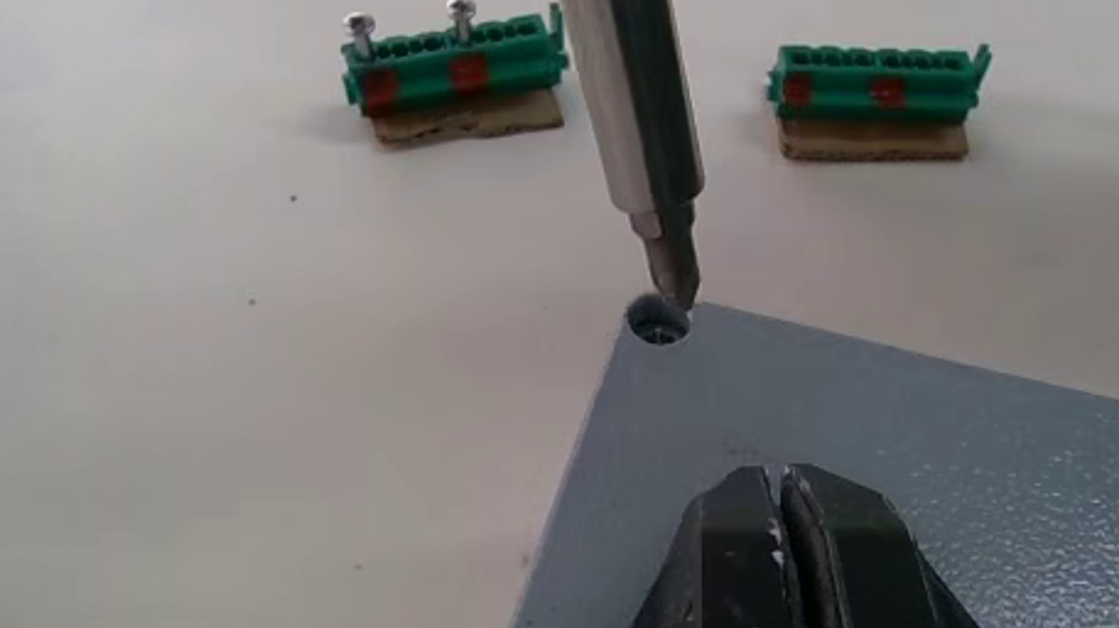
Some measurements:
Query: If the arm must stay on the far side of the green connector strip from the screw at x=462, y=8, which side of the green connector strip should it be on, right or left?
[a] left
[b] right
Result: b
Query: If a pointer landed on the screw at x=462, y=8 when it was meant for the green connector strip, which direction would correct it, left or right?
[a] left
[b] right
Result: b
